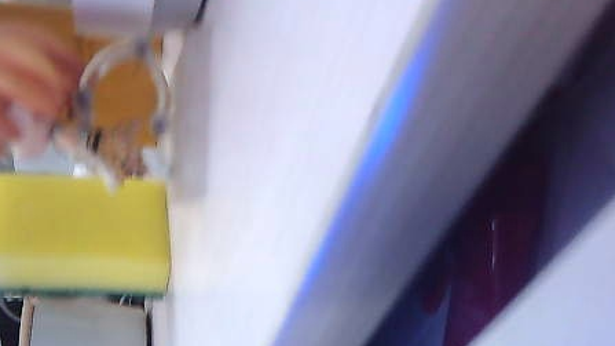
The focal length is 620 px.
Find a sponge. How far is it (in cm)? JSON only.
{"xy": [48, 235], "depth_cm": 32.4}
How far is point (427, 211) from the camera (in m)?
0.113
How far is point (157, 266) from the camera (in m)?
0.332
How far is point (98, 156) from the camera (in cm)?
24.4
